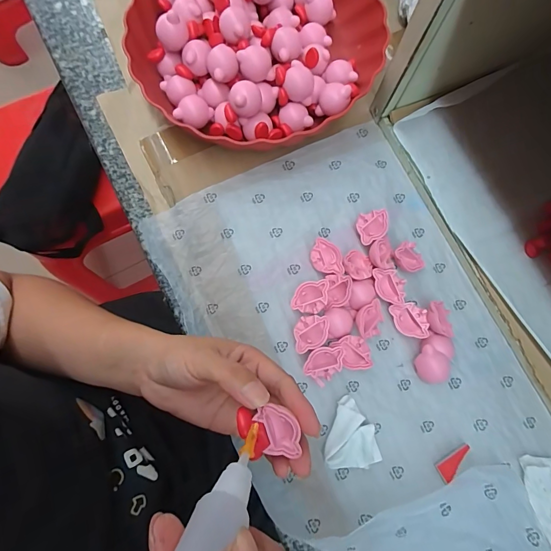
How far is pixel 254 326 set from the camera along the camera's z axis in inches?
12.46

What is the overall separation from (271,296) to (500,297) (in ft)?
0.68

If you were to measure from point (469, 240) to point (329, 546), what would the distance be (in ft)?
0.91

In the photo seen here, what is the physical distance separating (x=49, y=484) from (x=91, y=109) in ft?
1.11

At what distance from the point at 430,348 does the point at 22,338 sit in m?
0.35

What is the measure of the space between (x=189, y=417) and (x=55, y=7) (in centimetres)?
46.0

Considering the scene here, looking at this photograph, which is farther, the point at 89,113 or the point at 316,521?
the point at 89,113

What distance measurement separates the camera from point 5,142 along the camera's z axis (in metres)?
0.67

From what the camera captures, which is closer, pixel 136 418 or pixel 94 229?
pixel 136 418

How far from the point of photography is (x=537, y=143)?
13.56 inches

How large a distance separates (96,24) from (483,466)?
1.885ft

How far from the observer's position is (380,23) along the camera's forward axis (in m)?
0.34

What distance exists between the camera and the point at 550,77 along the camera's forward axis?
35.7 centimetres

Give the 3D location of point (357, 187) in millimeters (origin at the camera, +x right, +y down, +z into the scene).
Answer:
(81, -86, 345)

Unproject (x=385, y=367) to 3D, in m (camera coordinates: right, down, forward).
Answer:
(0.098, 0.082, 0.314)

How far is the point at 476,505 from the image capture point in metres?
0.27

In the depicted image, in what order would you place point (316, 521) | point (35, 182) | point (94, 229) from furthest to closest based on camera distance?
point (94, 229), point (35, 182), point (316, 521)

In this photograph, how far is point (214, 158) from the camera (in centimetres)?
34.9

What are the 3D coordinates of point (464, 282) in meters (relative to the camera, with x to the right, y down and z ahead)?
(0.179, 0.007, 0.334)

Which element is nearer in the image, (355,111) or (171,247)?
(171,247)

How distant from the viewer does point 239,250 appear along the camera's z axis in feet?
1.07

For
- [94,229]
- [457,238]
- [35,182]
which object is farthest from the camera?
[94,229]

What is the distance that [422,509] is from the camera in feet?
0.86
